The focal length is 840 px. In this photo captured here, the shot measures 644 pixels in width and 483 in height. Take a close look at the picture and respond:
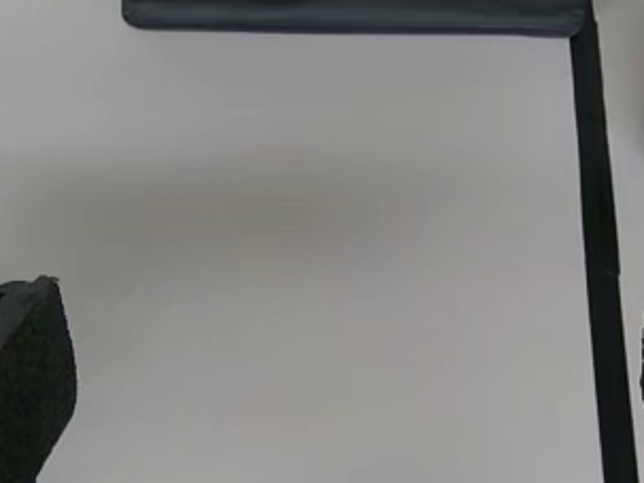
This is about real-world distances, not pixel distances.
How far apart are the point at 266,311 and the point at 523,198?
0.161m

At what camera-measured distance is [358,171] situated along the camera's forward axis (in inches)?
19.63

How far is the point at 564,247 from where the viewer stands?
18.34 inches

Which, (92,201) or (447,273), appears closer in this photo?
(447,273)

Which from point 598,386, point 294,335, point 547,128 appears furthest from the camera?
point 547,128

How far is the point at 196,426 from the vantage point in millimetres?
444

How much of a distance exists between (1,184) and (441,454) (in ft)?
0.991

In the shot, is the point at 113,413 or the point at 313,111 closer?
the point at 113,413

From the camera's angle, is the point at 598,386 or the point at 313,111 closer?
the point at 598,386

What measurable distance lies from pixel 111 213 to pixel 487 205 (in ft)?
0.718

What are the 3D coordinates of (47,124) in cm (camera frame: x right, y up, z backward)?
(-16.6, 7.1, -53.2)

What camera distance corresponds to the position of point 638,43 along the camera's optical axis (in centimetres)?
52.0

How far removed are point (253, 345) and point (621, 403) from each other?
19.9 cm

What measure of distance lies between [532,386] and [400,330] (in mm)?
77

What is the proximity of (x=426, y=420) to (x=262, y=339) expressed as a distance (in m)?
0.099

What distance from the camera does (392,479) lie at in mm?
422

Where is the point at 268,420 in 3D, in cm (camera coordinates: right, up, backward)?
(-2.7, -9.3, -44.1)

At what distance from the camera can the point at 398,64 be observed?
0.528 m

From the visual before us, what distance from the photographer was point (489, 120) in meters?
0.505

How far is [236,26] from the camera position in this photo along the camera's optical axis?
54.0 centimetres

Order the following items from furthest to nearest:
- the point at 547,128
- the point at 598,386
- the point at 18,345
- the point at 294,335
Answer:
the point at 547,128 > the point at 294,335 > the point at 598,386 > the point at 18,345

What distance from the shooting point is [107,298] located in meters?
0.479

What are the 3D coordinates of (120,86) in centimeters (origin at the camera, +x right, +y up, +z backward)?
(-12.5, 9.7, -54.0)
